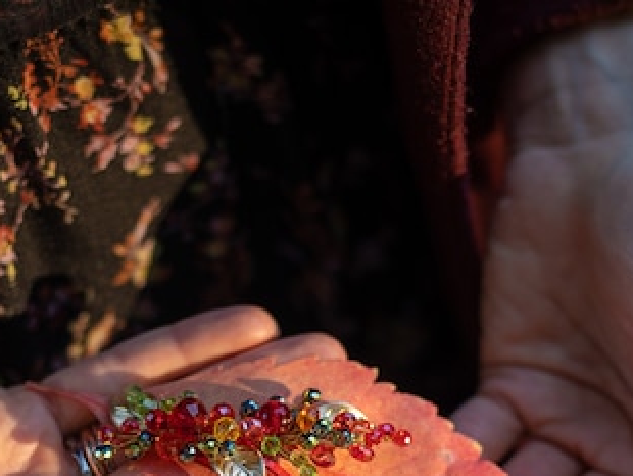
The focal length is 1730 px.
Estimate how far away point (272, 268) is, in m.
0.389
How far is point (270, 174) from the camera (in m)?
0.377
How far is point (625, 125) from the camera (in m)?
0.379
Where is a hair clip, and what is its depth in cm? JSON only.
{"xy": [244, 440], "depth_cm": 36.0}
